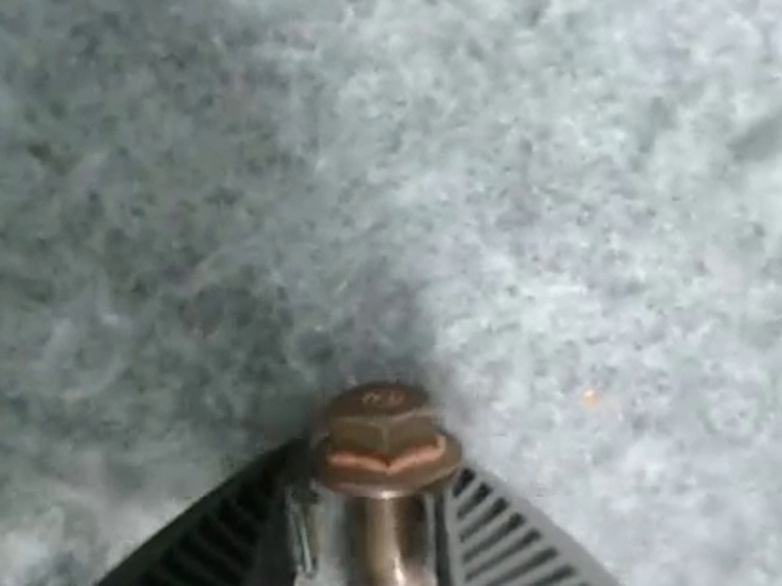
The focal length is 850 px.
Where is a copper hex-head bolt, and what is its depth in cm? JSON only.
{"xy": [386, 448], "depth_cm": 10.7}
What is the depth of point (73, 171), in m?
0.112
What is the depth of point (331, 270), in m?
0.120
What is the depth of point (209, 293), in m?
0.117
